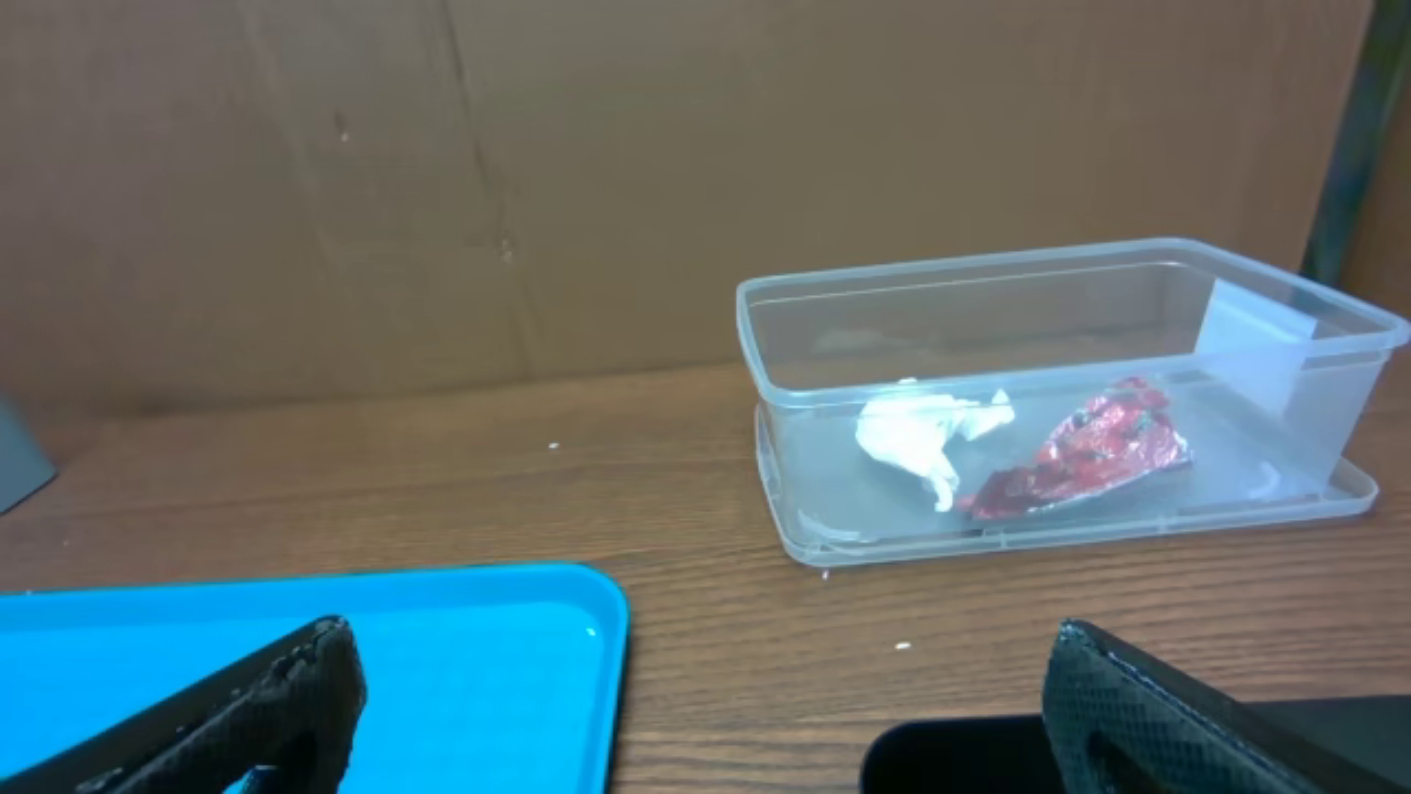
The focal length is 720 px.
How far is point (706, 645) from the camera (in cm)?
34.1
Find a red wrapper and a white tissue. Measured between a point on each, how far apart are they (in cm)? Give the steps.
Red wrapper: at (1114, 442), depth ≈ 37.0 cm
White tissue: at (909, 426), depth ≈ 34.4 cm
Offset across the image ≈ 11.5 cm
Depth offset = 37.0 − 34.4 = 2.6 cm
Total distance = √(offset across the image² + depth offset²) = √(11.5² + 2.6²) = 11.8 cm
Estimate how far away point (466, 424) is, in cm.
57.9
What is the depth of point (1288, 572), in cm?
34.5
